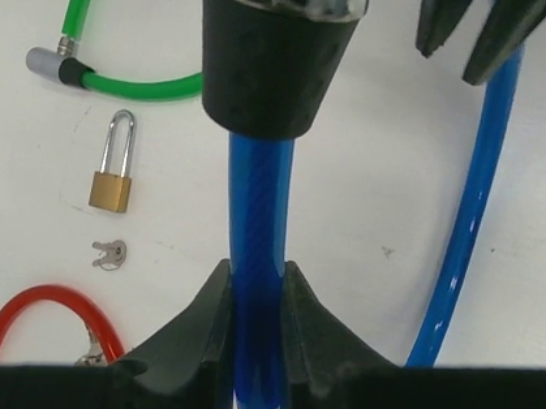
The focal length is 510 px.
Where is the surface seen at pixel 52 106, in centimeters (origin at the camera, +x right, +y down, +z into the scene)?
(-18.0, -8.0, 41.1)

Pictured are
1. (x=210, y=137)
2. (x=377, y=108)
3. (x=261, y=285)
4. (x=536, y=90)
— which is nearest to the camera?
(x=261, y=285)

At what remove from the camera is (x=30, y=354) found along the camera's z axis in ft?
1.352

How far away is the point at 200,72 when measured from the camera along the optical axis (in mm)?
332

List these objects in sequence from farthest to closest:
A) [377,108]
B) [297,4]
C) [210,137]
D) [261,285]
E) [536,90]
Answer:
[210,137] > [377,108] > [536,90] > [261,285] > [297,4]

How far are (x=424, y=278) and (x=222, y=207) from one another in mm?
132

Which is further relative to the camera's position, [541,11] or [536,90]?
[536,90]

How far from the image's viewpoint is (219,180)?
32.8 centimetres

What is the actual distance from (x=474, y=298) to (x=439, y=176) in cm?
6.4

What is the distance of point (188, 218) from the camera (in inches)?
13.34

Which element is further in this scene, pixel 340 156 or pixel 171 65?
pixel 171 65

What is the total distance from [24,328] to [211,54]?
40.5 centimetres

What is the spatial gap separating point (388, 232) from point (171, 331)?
19.9cm

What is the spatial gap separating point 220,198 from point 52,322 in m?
0.187

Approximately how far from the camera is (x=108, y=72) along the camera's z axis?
0.381 m

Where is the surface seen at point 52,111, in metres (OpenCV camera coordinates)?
(-0.180, -0.076, 0.410)

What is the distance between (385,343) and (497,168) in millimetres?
107

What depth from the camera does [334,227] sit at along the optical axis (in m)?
0.289

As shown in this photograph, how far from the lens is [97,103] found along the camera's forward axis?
1.264 ft

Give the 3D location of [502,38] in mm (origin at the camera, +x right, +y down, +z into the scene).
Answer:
(57, -42, 126)

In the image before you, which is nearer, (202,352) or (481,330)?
(202,352)

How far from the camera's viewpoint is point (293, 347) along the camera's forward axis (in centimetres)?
8.5

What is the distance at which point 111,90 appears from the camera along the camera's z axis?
366 millimetres
